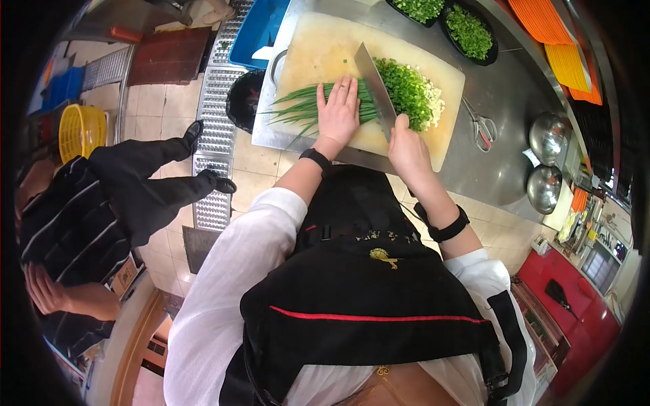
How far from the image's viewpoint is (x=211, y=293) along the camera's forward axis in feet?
0.533

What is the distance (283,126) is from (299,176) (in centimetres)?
14.3

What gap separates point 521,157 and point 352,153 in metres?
0.686

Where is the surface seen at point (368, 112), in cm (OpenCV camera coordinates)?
(8.1, -19.3, 40.8)

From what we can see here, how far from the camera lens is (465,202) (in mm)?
1450

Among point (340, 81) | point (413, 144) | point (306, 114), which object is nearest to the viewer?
point (413, 144)

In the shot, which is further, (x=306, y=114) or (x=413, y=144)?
(x=306, y=114)

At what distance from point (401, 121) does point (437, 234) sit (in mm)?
202

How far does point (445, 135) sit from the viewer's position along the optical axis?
1.494ft

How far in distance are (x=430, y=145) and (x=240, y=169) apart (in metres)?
1.117

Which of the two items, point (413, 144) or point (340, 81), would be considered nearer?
point (413, 144)

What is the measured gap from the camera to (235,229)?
0.260 metres

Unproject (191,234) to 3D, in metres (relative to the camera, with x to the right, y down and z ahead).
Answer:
(-1.064, 0.237, 1.310)

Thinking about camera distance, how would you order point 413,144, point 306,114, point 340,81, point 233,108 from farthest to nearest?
point 233,108 > point 306,114 > point 340,81 > point 413,144

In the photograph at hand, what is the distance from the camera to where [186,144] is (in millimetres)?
916

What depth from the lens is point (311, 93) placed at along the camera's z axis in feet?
1.268

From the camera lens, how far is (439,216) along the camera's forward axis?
29.8 centimetres

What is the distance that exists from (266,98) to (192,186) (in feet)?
2.565

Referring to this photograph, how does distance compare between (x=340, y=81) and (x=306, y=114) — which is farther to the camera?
(x=306, y=114)

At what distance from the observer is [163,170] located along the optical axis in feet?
3.598

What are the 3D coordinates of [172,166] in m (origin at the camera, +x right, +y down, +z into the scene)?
(-1.089, -0.249, 1.103)

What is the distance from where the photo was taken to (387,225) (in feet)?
1.080

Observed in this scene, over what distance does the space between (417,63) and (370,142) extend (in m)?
0.234
